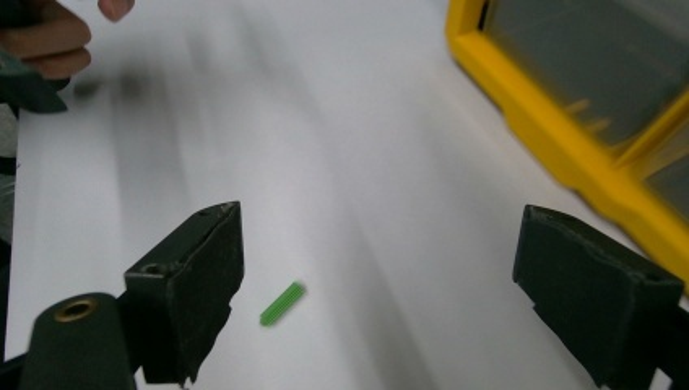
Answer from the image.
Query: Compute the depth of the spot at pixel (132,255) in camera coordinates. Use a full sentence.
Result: The estimated depth of the spot at pixel (132,255) from the camera is 0.202 meters.
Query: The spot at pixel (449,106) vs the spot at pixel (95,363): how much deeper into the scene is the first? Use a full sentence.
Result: The distance from the camera to the spot at pixel (449,106) minus the distance to the spot at pixel (95,363) comes out to 0.182 meters.
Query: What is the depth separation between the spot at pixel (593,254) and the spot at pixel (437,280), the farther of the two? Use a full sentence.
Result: The offset in depth of the spot at pixel (437,280) relative to the spot at pixel (593,254) is 0.106 meters.
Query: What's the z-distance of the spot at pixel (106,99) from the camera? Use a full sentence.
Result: The spot at pixel (106,99) has a depth from the camera of 0.269 meters.
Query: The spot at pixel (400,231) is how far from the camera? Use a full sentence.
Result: The spot at pixel (400,231) is at a depth of 0.192 meters.
